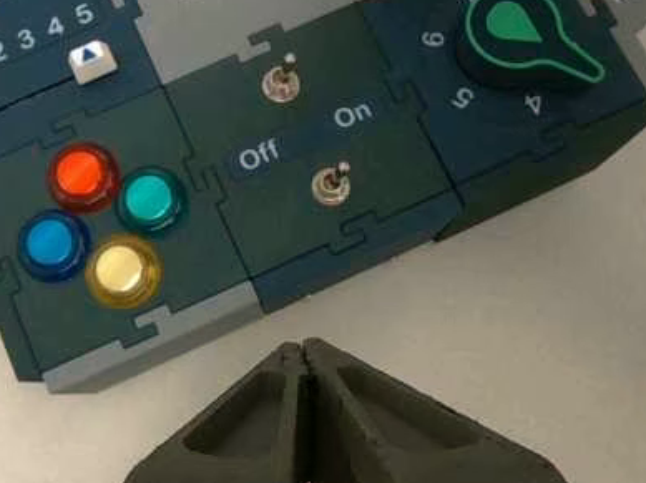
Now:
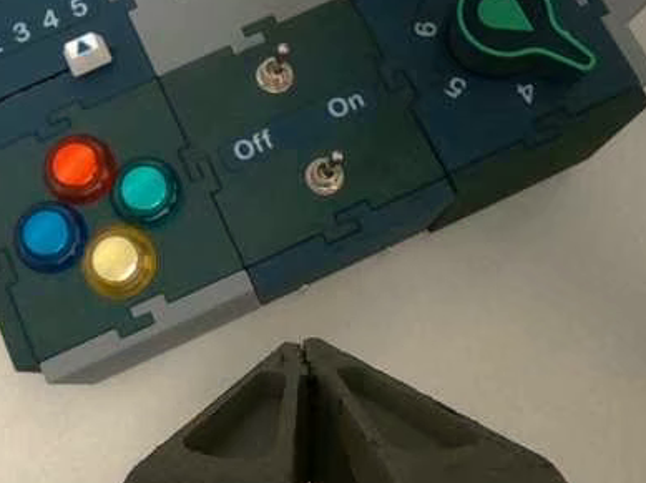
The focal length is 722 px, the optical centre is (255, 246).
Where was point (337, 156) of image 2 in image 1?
[344, 167]
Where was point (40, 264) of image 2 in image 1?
[43, 273]
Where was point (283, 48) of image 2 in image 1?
[289, 58]
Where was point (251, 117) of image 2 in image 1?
[257, 126]
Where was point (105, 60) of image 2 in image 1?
[110, 68]
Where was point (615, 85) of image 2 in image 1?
[623, 98]
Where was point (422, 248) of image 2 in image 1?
[426, 258]
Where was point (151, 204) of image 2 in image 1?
[156, 214]
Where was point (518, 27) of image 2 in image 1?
[527, 38]
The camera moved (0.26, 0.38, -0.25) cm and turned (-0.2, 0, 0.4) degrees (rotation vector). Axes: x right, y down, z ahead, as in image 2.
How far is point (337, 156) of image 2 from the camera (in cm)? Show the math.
In image 1: (344, 167)
Lens distortion: small
Without the rotation = (344, 167) rotated by (0.2, 0, -0.4) degrees = (343, 164)
Parallax in y = 164 - 156 = 8 px, too small to triangulate
Estimated depth ~ 32.6 cm
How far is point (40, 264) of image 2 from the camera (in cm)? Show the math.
In image 1: (43, 273)
Lens distortion: small
Without the rotation = (43, 273) rotated by (0.2, 0, -0.4) degrees = (43, 272)
Parallax in y = 272 - 264 = 8 px, too small to triangulate
Estimated depth ~ 31.8 cm
